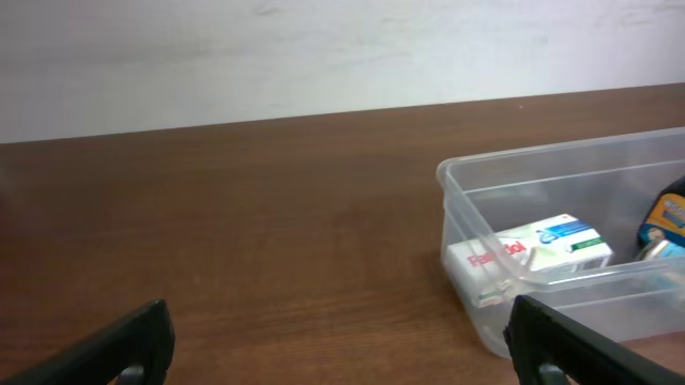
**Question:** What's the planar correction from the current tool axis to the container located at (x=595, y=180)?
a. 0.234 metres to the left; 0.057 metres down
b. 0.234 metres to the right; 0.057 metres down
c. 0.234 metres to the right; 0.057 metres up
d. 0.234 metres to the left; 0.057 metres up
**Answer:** b

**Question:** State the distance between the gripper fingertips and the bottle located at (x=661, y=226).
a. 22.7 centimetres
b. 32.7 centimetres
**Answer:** b

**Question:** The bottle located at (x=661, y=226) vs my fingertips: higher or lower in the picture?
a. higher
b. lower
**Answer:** a

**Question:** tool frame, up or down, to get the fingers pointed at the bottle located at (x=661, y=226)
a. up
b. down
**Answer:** b

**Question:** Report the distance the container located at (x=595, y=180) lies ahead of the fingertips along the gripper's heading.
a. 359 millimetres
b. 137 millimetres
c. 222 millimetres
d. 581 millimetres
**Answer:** c

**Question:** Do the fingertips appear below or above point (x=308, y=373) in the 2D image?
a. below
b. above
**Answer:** b

